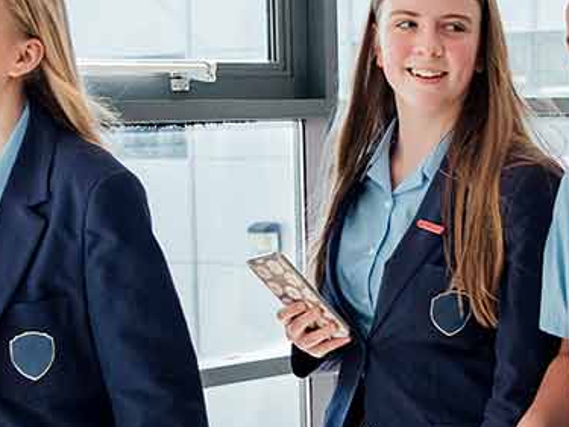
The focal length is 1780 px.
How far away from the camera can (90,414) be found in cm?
224

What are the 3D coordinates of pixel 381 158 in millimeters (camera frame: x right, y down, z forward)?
(127, -71, 2306)

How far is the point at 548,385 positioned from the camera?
1962 millimetres

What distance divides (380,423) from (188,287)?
2019 millimetres

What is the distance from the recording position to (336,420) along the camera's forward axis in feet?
7.40

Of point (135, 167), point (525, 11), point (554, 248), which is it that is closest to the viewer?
point (554, 248)

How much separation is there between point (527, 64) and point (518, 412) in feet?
10.4

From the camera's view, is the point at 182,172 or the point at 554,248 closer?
the point at 554,248

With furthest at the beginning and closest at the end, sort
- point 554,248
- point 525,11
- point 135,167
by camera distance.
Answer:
point 525,11 → point 135,167 → point 554,248

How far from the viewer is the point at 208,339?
4.23m

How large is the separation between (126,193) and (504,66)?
0.51m

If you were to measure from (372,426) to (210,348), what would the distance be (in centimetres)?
204

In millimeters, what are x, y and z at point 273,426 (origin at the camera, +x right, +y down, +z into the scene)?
(-25, 521, 4356)

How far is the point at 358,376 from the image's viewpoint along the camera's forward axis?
7.32 feet

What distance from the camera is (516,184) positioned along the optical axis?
2138mm

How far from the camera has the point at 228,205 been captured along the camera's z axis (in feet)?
13.9

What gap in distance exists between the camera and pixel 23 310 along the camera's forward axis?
7.20 feet

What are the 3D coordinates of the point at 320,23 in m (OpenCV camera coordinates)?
(0.09, -0.45, 4.20)

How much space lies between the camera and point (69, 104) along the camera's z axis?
2.33 m

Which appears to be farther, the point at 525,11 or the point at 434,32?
the point at 525,11

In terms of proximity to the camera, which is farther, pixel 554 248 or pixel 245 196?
pixel 245 196

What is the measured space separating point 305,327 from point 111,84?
1794 mm

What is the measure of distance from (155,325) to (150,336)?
0.05 feet
